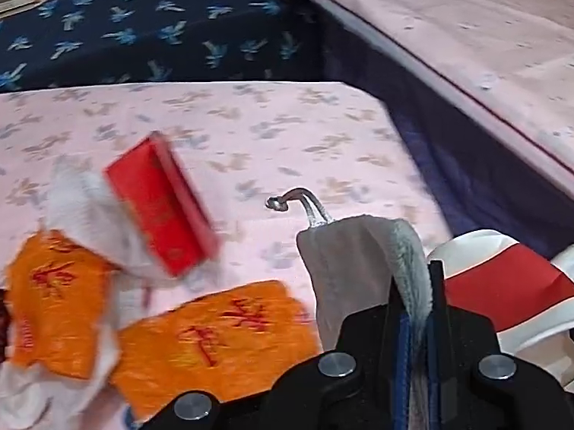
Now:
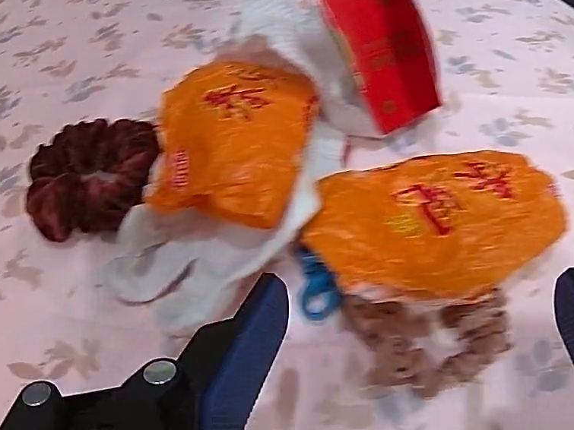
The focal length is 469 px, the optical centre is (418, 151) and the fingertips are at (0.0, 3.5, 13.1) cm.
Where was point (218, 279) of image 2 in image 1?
[65, 413]
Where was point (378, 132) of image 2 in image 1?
[169, 276]
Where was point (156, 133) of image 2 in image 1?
[7, 303]
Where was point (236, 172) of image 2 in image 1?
[56, 343]
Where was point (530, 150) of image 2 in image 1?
[296, 274]
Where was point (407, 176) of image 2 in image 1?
[186, 318]
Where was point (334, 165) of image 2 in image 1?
[136, 311]
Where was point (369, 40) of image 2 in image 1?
[150, 202]
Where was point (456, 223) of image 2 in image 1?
[221, 357]
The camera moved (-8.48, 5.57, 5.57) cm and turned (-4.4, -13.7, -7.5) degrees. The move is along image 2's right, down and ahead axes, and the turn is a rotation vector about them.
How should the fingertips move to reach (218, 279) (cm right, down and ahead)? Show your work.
Same point in image 1: (65, 413)
Lens distortion: too large to triangulate
Depth: about 18.9 cm
Right of the camera: about -8.9 cm
Down from the camera: about 5.7 cm
Offset = (right, down, depth) - fingertips = (-8.9, 5.7, 18.9) - (0.0, 3.5, 13.1) = (-8.9, 2.2, 5.8) cm
Between the fingers? no
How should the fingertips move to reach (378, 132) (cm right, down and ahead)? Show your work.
Same point in image 1: (169, 276)
Lens distortion: too large to triangulate
Depth: about 26.8 cm
Right of the camera = (x - centre x) * depth / focal length = (378 - 418) * 26.8 / 469 = -2.3 cm
Down from the camera = (y - centre y) * depth / focal length = (132 - 151) * 26.8 / 469 = -1.1 cm
Offset = (right, down, depth) - fingertips = (-2.3, -1.1, 26.8) - (0.0, 3.5, 13.1) = (-2.3, -4.6, 13.7) cm
Between the fingers? no
